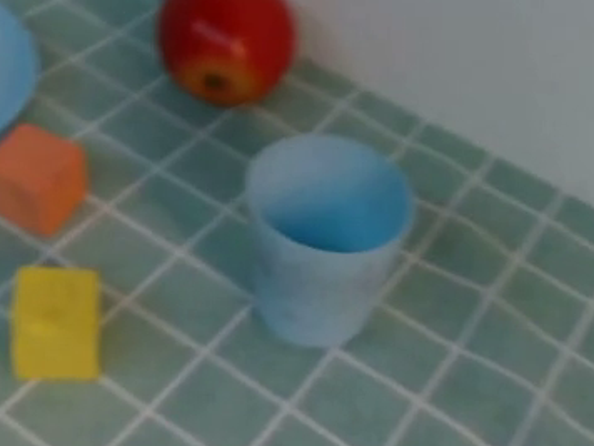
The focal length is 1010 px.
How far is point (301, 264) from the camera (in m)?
0.435
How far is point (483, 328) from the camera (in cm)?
51.9
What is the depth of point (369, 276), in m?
0.447
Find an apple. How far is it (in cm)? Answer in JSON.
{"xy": [227, 29], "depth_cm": 57.2}
